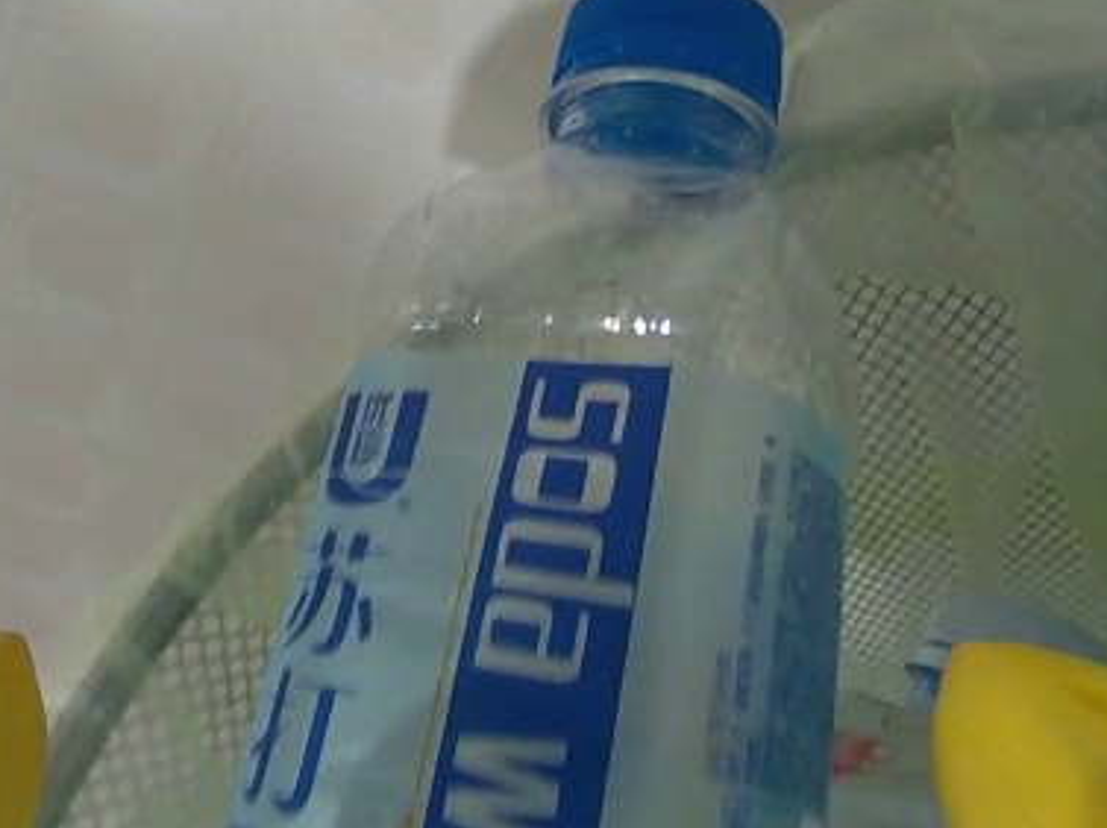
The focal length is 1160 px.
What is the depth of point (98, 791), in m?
0.152
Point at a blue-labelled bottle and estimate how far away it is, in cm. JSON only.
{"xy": [544, 729], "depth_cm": 10.8}
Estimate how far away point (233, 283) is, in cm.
27.3
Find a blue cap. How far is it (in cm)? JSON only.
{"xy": [679, 22], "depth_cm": 15.7}
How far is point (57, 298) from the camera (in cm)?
27.7
